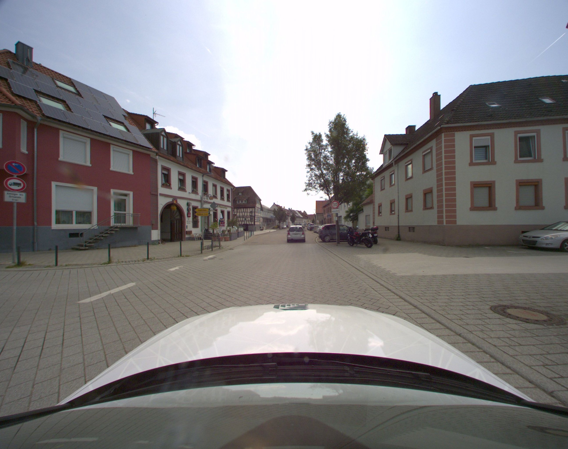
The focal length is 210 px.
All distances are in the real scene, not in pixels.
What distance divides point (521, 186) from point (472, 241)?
4064mm

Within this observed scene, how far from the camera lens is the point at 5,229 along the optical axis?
1156 centimetres

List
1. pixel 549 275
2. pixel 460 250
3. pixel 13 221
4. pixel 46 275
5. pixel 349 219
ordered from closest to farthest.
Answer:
pixel 549 275
pixel 46 275
pixel 460 250
pixel 13 221
pixel 349 219

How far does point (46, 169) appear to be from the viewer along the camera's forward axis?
12.5 m

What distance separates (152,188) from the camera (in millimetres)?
18099

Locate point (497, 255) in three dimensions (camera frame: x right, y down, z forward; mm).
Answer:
(9091, 1383, 9217)

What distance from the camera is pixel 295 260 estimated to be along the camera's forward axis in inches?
377

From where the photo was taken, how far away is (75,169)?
44.8 feet

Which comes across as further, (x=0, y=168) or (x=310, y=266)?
(x=0, y=168)

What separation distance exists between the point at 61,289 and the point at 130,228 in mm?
11880

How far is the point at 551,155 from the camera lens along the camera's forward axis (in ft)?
39.1

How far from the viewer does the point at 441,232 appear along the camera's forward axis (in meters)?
13.2

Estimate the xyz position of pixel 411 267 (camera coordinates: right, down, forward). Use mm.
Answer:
(4148, 1473, 7159)

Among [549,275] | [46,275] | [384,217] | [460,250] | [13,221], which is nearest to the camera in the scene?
[549,275]

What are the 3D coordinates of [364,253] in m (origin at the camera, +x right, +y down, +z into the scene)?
(3.96, 1.54, 10.92)

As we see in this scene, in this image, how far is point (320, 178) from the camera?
16439 mm

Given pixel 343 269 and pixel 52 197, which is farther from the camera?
pixel 52 197

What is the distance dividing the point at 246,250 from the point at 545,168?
18.2 meters

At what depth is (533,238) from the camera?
10563 millimetres

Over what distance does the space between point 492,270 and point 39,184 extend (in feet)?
71.2

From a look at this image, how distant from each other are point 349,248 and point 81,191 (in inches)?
707

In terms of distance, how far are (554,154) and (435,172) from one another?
5.70 m
